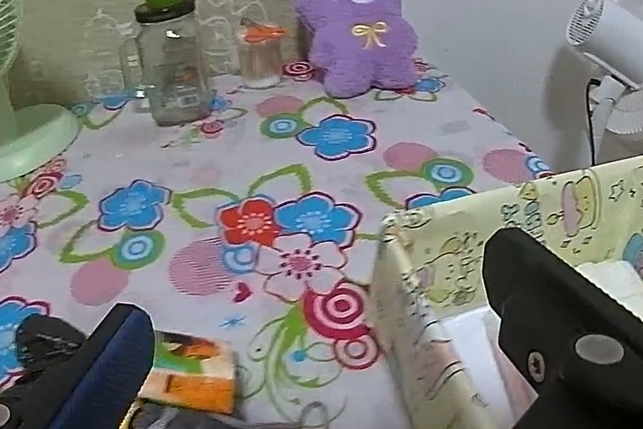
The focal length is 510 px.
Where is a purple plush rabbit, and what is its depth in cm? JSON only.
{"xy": [350, 3], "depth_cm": 60.2}
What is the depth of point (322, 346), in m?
0.312
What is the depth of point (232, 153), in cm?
51.6
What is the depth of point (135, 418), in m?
0.225
